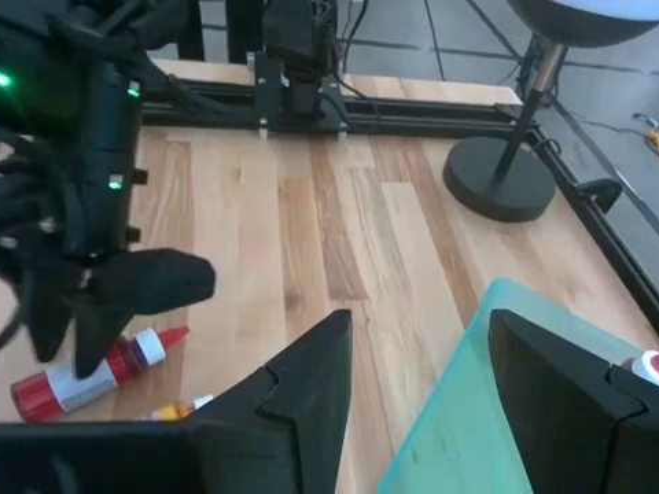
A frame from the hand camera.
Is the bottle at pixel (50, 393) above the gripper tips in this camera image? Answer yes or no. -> no
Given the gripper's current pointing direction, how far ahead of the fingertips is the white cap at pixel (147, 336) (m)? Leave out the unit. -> 0.211
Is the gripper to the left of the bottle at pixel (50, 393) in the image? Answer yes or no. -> no
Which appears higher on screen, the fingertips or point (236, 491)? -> the fingertips
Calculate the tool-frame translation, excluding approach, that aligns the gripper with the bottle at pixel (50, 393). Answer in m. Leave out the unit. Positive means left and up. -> (0.241, -0.148)
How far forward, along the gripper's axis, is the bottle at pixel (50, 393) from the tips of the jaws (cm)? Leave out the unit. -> 15.8
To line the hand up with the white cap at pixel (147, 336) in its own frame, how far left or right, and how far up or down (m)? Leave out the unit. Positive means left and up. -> (0.195, -0.134)
